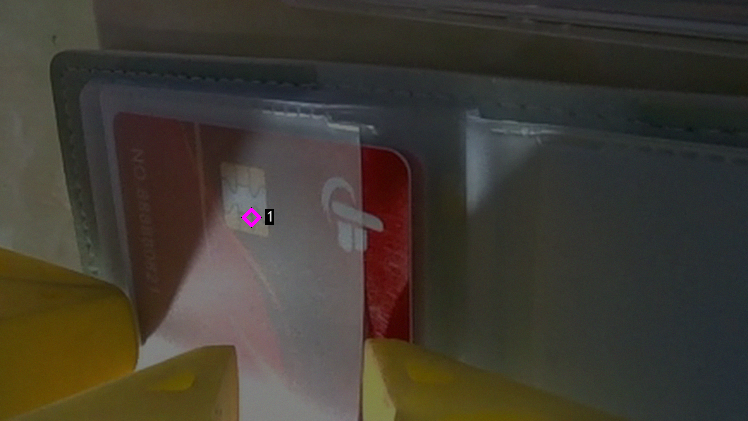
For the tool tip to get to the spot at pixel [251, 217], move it 0.7 centimetres left, 1.6 centimetres up and 1.6 centimetres forward.
